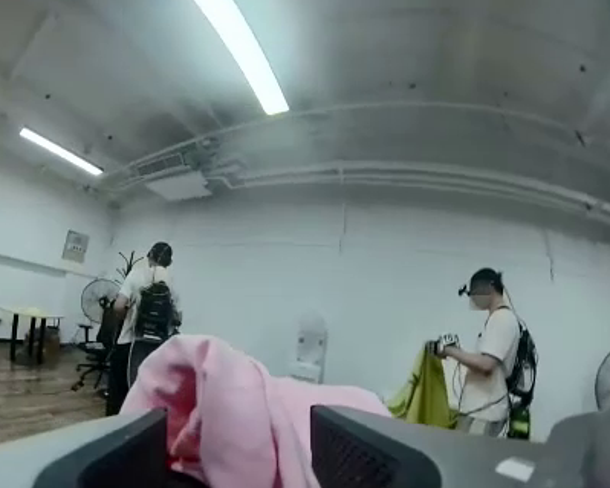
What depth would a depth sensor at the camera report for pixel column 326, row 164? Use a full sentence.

Pixel column 326, row 164 sits 7.9 ft from the camera.

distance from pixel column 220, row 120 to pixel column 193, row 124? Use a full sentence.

distance from pixel column 220, row 120 to pixel column 193, row 124 is roughly 1.2 ft

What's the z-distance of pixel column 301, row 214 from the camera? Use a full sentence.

Pixel column 301, row 214 lies at roughly 9.9 ft from the camera.

